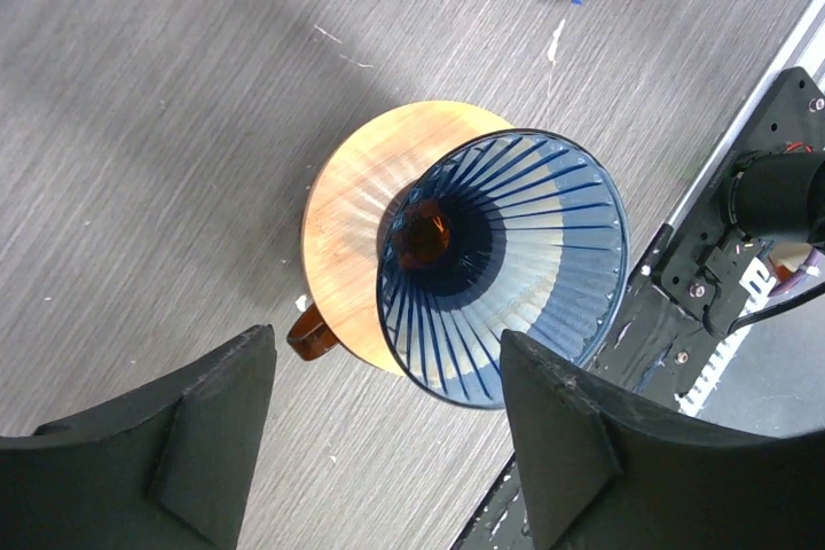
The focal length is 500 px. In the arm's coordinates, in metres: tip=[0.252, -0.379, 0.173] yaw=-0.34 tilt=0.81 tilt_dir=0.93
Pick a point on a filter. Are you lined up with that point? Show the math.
Filter: at (503, 249)
Where the gripper would land if it went straight down: (378, 331)
Offset right in the image: about 0.070 m
Offset up in the image: about 0.023 m
Image right, in the arm's axes = (cos(yaw), sin(yaw)) = (cos(-0.34), sin(-0.34)) = (0.943, -0.333)
Image up, in the arm's axes = (-sin(yaw), cos(yaw)) = (0.333, 0.943)
Move = offset right * image right + offset up * image up = 0.070 * (0.943, -0.333) + 0.023 * (0.333, 0.943) = (0.074, -0.002) m
Goal = tip + move = (0.252, -0.379) + (0.074, -0.002) = (0.326, -0.381) m
Distance to move = sqrt(0.074^2 + (-0.002)^2) = 0.074 m
Lined up (within 0.02 m)? 0.074 >= 0.02, so no
